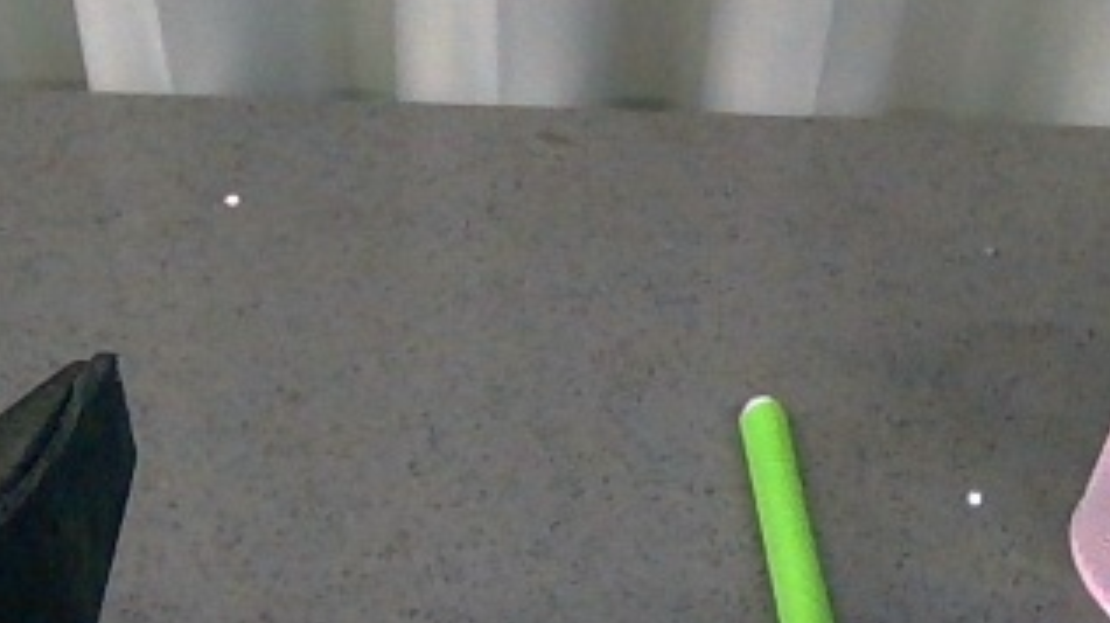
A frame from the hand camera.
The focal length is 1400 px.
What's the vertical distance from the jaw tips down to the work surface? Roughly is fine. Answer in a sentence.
The fingertips are 0.27 m off the work surface.
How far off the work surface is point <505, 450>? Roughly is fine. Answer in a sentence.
Relative to the work surface, the height of point <505, 450> is 0.00 m.
